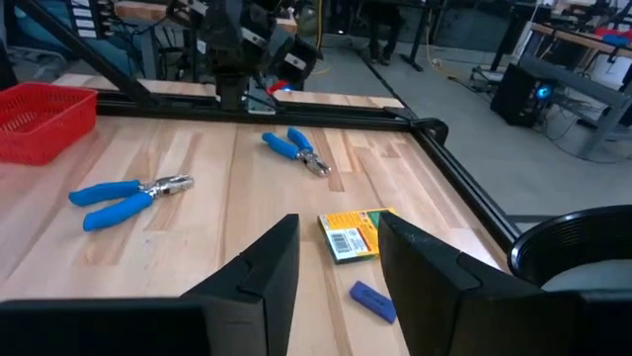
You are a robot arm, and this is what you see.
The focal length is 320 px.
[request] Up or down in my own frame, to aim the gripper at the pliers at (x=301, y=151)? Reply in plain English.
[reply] To aim directly at the pliers at (x=301, y=151), the end effector must shift, in its own frame, down.
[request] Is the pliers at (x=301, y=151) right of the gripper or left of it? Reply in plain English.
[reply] In this image, the pliers at (x=301, y=151) sit on the gripper's left.
